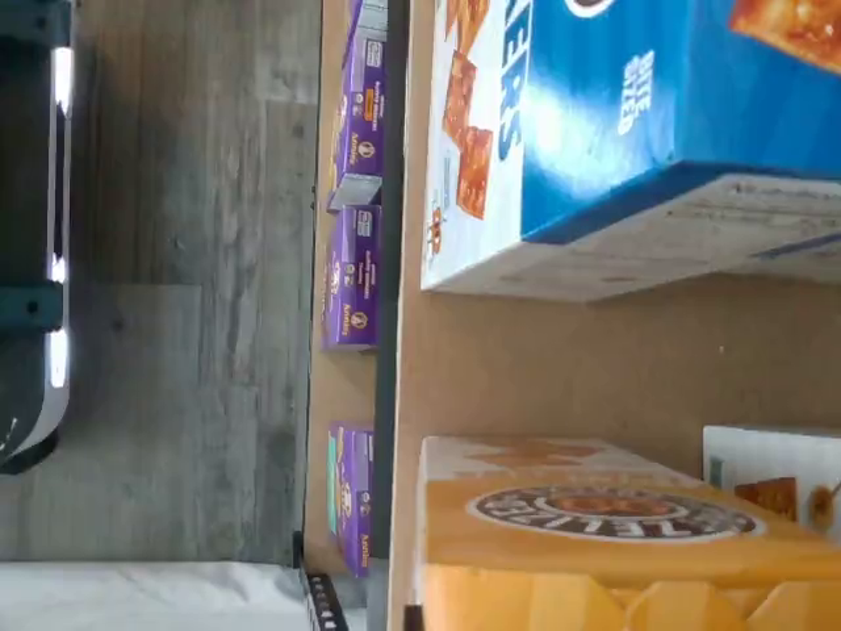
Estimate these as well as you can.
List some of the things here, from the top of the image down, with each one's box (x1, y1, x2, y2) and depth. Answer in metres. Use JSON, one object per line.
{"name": "blue cracker box", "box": [422, 0, 841, 301], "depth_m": 0.165}
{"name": "purple box", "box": [329, 29, 385, 212], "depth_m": 0.785}
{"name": "purple box", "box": [322, 205, 381, 350], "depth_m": 0.775}
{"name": "purple box", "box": [329, 423, 373, 577], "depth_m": 0.775}
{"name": "blue cracker box", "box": [326, 425, 339, 543], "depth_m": 0.907}

